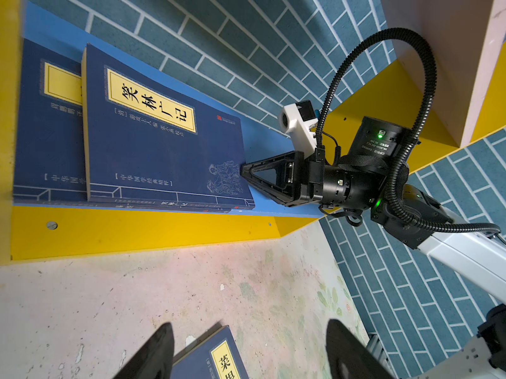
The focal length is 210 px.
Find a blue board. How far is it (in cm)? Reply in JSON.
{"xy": [54, 33], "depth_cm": 20.5}
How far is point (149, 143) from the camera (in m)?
0.20
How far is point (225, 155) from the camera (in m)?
0.28
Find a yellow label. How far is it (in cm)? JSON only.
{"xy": [128, 93], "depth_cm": 20.3}
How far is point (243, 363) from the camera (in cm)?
36.1
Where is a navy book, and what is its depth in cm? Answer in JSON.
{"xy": [166, 153], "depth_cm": 21.3}
